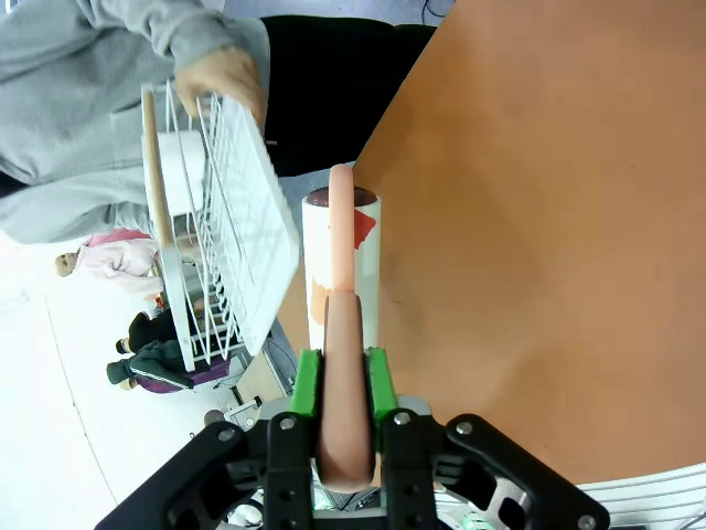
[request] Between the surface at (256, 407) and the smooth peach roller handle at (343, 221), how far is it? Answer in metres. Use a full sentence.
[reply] The distance from the smooth peach roller handle at (343, 221) to the surface at (256, 407) is 2.431 metres.
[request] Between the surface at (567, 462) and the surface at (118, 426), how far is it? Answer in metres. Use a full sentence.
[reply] The distance from the surface at (118, 426) to the surface at (567, 462) is 5.249 metres.
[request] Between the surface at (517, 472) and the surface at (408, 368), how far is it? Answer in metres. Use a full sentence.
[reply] The distance from the surface at (408, 368) to the surface at (517, 472) is 0.628 metres.
